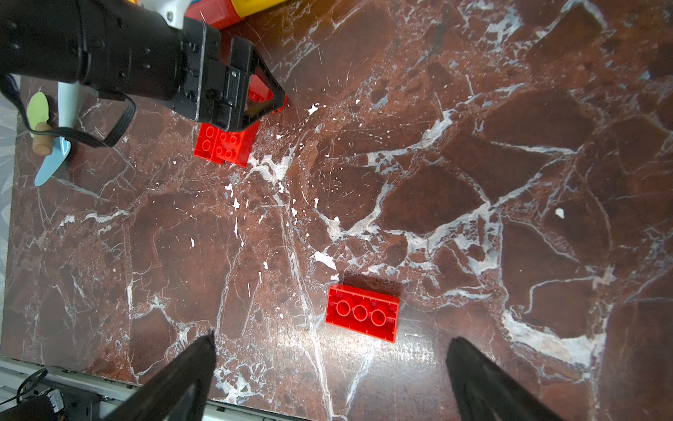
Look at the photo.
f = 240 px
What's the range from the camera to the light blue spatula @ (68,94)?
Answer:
0.412 meters.
